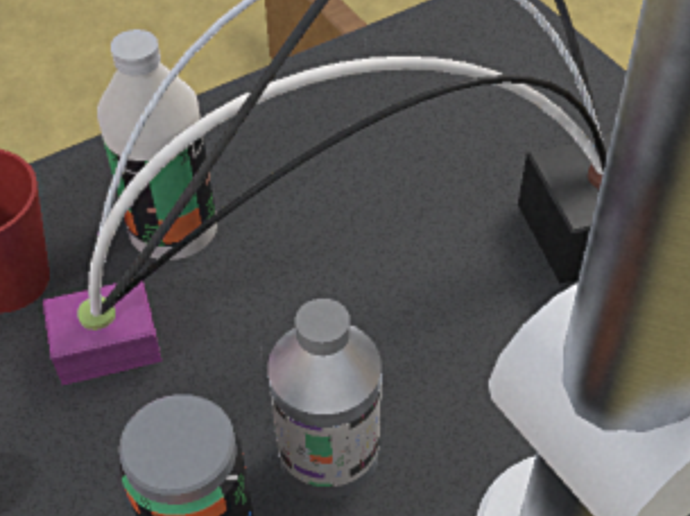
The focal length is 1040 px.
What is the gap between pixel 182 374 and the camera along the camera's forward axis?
726mm

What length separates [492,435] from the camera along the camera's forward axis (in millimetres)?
691

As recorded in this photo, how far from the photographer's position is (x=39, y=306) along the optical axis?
0.765 m

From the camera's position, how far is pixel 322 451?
61.7 centimetres

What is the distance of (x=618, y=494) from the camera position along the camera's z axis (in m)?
0.450

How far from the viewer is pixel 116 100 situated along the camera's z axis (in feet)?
2.284

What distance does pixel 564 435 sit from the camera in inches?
18.48
